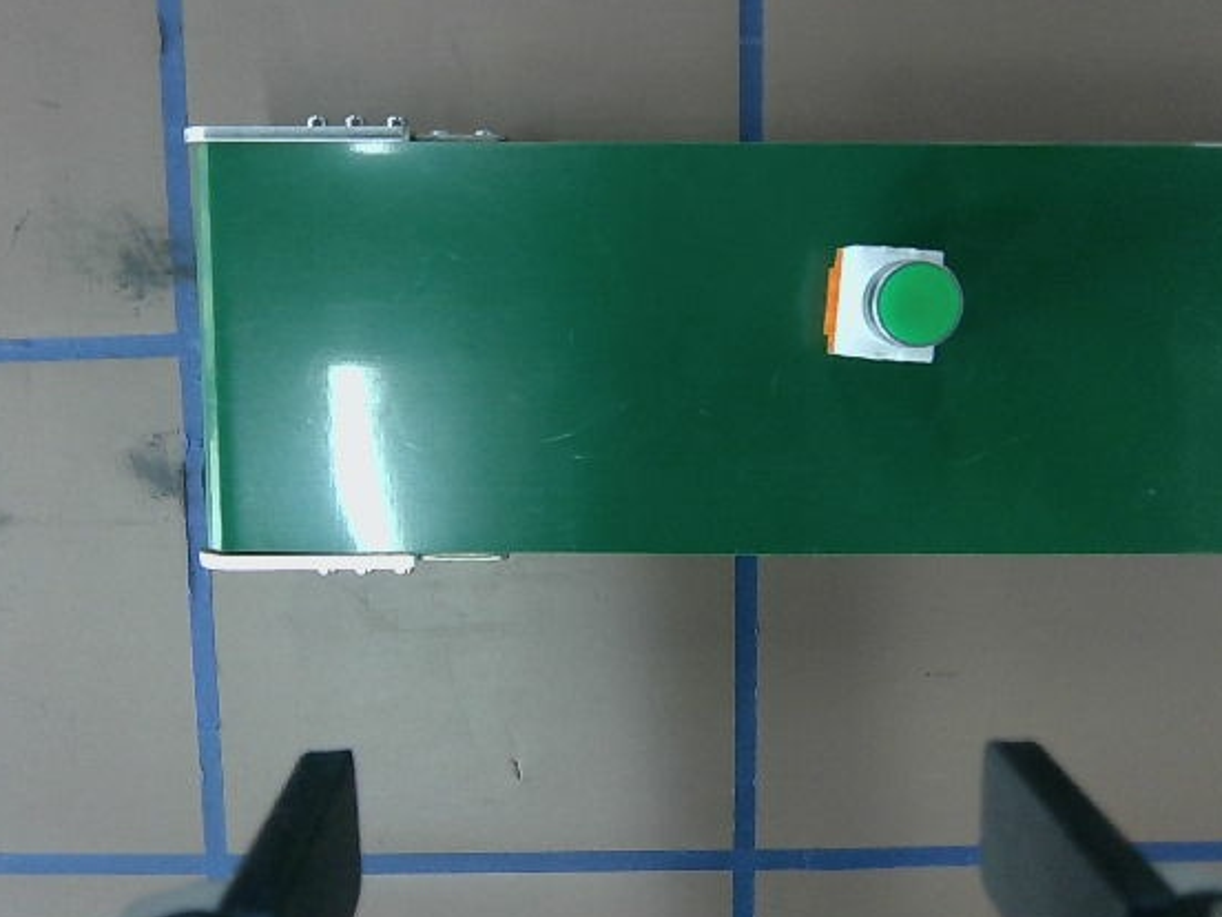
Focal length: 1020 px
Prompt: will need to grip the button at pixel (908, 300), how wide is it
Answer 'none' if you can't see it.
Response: 2.9 cm

